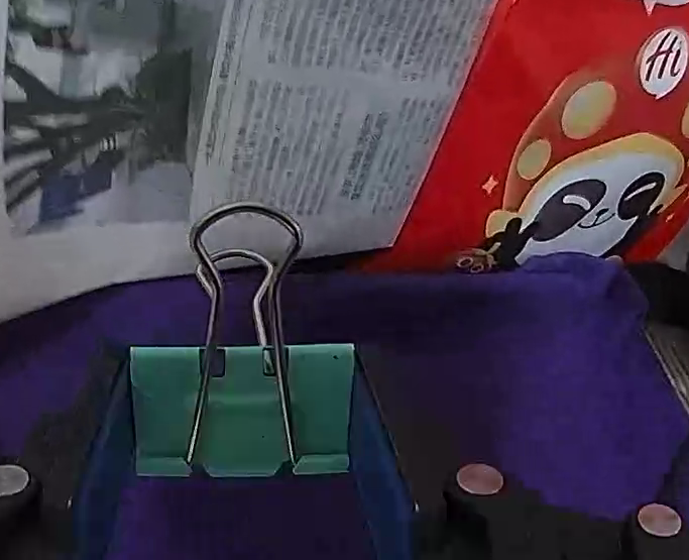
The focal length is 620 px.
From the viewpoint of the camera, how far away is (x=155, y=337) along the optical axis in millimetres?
214

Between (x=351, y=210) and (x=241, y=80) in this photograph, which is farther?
(x=351, y=210)

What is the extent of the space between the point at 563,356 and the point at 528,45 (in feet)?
0.540

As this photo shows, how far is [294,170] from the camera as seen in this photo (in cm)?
20.3

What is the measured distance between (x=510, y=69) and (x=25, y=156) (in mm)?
168

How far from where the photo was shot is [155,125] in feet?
0.555

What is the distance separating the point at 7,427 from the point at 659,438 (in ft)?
0.952

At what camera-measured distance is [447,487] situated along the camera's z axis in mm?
79

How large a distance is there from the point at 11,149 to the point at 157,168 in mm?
45

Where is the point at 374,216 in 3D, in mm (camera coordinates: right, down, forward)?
(12, -24, 238)

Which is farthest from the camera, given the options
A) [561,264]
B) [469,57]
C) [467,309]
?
[561,264]

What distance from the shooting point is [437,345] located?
27.6 cm

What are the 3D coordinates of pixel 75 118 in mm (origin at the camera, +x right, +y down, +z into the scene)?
(-74, -44, 155)

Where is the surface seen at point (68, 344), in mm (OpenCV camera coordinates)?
(-95, 24, 200)

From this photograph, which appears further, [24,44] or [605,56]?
[605,56]

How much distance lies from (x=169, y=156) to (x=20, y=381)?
0.095m

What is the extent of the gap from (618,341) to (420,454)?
0.258m

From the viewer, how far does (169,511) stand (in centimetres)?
19.7

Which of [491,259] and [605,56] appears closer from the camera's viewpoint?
[605,56]

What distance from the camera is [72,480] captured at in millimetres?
74

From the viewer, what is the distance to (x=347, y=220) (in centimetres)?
23.2

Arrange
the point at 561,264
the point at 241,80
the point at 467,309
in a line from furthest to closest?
the point at 561,264 > the point at 467,309 > the point at 241,80

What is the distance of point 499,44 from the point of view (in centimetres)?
20.3
